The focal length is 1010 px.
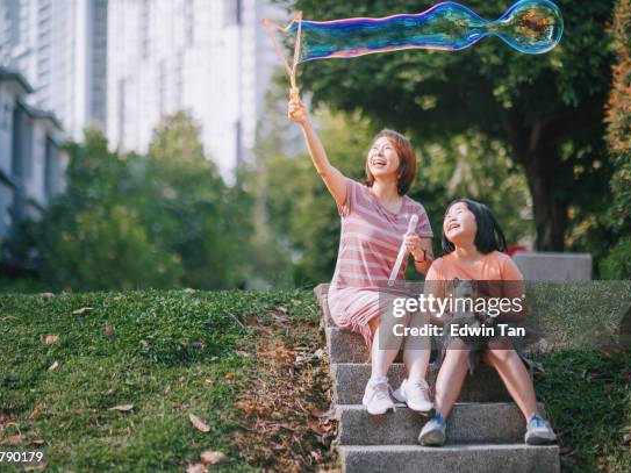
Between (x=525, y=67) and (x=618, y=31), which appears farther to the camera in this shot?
(x=525, y=67)

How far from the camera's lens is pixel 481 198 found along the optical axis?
2241 cm

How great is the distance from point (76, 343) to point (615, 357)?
377 centimetres

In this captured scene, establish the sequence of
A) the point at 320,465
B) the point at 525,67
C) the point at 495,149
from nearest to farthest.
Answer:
1. the point at 320,465
2. the point at 525,67
3. the point at 495,149

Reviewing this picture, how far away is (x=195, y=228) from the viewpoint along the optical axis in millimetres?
38997

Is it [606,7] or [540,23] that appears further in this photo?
[606,7]

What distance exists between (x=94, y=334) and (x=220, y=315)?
36.0 inches

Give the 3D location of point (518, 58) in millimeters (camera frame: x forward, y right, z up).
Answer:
(13634, 2741, 2396)

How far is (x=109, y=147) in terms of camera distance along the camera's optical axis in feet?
136

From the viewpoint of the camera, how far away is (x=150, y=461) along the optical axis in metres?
5.72

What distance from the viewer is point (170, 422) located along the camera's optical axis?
6.07 meters

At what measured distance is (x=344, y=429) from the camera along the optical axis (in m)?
6.07

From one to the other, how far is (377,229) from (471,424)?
1.40 m

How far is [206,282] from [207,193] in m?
4.32

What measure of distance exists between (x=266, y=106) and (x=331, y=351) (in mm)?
57155

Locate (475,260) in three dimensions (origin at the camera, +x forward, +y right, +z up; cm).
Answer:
(646, 102, -16)

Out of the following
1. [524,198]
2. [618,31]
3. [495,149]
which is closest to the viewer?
[618,31]

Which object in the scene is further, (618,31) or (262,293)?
(618,31)

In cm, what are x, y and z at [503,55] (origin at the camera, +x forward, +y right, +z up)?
(1386, 258, 248)

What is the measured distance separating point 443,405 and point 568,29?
351 inches

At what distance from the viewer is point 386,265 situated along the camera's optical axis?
6645 mm

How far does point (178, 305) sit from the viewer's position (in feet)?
25.0

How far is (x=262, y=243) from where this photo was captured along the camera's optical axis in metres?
52.7
